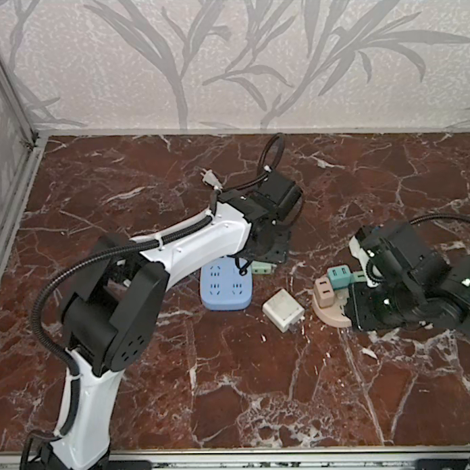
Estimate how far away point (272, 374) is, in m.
0.87
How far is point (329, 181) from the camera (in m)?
1.15
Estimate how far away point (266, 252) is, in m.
0.87
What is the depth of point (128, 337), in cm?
51.7
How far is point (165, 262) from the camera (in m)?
0.55
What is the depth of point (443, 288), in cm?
53.6
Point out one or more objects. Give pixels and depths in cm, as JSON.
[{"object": "white plug adapter", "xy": [282, 308], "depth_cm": 91.5}]
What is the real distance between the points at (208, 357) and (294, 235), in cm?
31.3
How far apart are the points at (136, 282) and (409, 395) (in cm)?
57.4
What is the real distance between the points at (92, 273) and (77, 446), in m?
0.24
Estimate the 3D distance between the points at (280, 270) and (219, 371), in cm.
23.0
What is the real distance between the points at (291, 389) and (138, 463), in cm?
27.0
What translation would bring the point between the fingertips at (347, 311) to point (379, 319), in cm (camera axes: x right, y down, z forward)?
2.3, -1.7, -10.3
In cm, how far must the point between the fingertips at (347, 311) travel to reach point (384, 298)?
13.5
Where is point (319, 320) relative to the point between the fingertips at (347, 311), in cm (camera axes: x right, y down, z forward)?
-2.2, 5.5, 14.5
